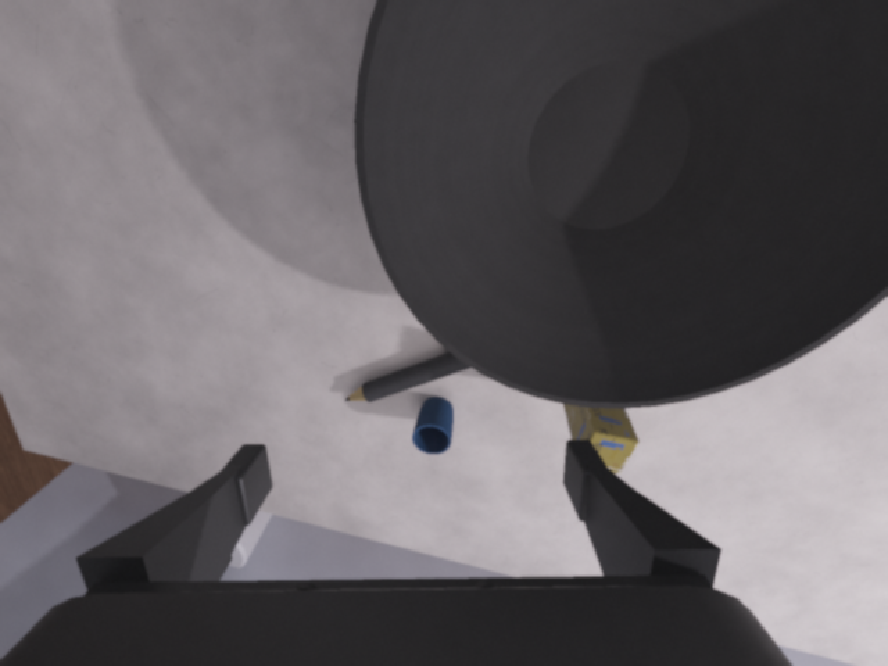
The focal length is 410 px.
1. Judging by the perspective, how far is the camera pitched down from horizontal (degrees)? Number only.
60
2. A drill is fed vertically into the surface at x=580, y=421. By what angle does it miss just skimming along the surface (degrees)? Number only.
0
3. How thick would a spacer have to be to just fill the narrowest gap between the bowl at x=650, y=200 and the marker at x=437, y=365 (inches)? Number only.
2
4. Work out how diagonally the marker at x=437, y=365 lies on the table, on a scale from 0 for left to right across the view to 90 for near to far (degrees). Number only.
26
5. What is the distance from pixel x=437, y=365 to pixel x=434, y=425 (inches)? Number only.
2
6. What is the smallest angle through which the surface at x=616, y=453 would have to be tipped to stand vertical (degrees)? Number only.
90
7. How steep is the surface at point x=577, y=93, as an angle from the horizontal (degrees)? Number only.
0
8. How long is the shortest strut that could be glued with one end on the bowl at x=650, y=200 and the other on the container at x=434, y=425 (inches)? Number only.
4
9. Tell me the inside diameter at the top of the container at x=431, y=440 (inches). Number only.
1
